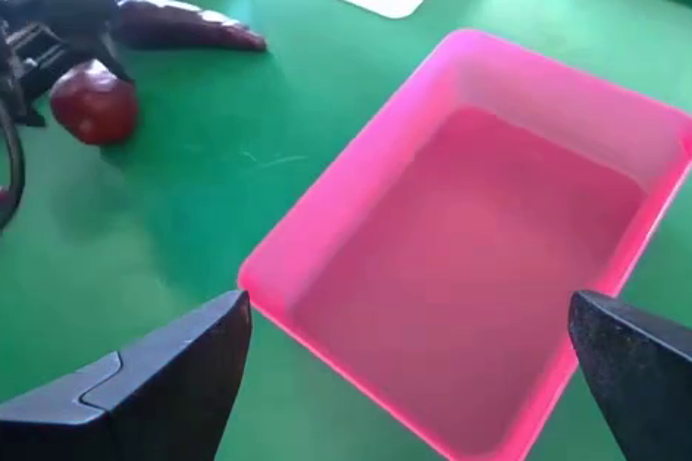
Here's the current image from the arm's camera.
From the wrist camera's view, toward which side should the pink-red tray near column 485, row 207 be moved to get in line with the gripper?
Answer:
Left
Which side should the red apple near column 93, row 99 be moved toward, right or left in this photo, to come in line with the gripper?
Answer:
Right
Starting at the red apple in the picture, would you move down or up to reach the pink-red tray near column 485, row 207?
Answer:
Down
